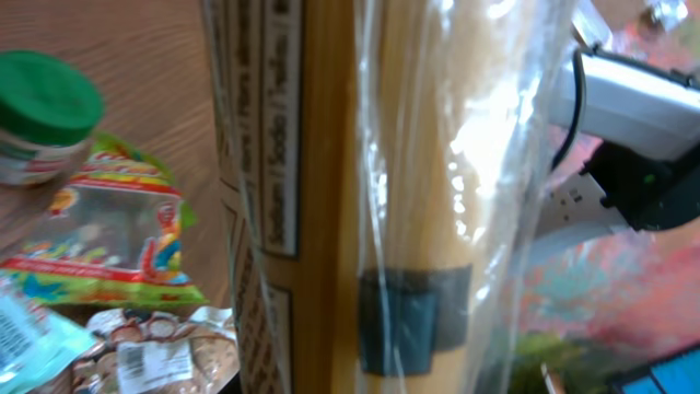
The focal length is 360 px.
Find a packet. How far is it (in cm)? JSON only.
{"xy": [98, 256], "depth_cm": 25.7}
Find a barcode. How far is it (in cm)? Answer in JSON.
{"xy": [132, 354], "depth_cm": 26.0}
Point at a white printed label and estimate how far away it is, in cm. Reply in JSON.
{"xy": [154, 362], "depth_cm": 25.9}
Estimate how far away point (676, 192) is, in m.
0.31
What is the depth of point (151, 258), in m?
0.27
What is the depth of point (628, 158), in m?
0.34
